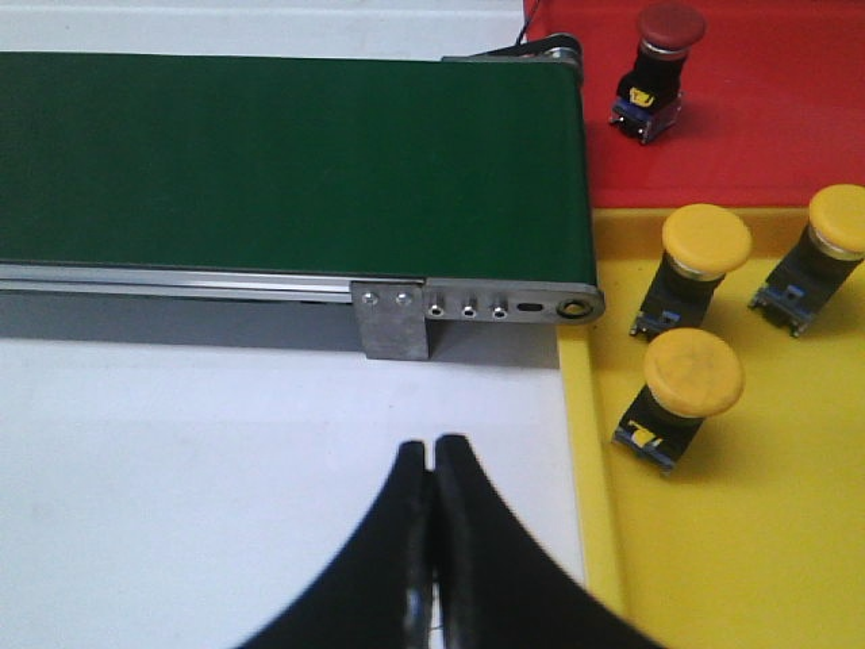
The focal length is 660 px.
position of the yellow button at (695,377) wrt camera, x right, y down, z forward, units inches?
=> (4.1, 1.1, 10.2)
